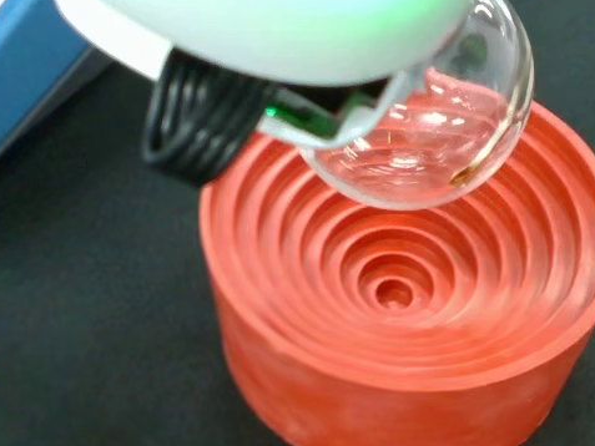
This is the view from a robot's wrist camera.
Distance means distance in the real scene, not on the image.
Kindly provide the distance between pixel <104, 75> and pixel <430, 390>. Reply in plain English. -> From pixel <104, 75> to pixel <430, 390> it is 0.178 metres.
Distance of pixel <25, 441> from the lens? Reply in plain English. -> The image puts pixel <25, 441> at a depth of 0.190 metres.
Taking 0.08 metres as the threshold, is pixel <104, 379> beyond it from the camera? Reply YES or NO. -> YES
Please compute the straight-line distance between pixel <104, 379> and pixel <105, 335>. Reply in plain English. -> Pixel <104, 379> and pixel <105, 335> sit about 0.013 metres from each other.
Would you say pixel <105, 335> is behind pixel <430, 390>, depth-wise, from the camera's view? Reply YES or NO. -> YES
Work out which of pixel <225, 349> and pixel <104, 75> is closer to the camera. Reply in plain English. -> Between pixel <225, 349> and pixel <104, 75>, the one more in the foreground is pixel <225, 349>.
